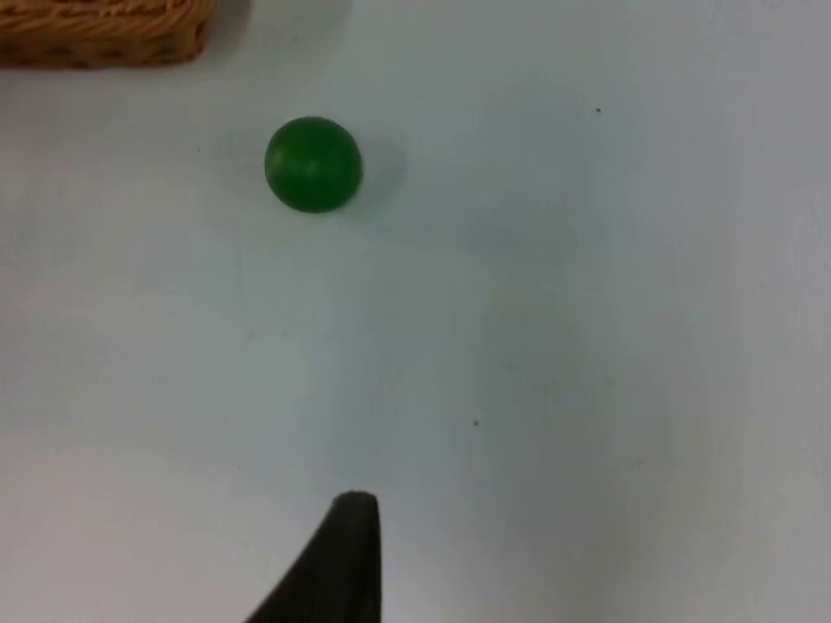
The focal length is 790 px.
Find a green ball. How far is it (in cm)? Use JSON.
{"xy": [313, 156], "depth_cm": 35.6}
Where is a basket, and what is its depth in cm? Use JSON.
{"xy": [44, 33], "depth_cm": 34.6}
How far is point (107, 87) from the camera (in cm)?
40.8
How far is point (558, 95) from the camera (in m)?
0.402
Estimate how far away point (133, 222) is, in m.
0.389
